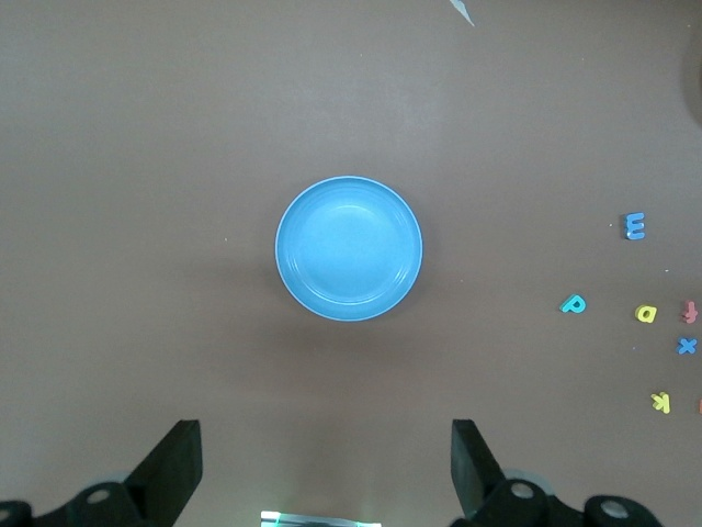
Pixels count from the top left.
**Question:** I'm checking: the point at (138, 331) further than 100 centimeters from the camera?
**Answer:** no

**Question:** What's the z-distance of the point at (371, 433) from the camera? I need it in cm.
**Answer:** Looks like 65.3 centimeters.

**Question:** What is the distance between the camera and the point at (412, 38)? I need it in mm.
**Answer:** I'd estimate 540 millimeters.

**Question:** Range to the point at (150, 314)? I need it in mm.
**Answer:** Roughly 611 millimeters.

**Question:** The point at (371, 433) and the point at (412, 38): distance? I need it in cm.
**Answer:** Looks like 56.0 centimeters.

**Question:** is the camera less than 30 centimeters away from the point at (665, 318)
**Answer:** no

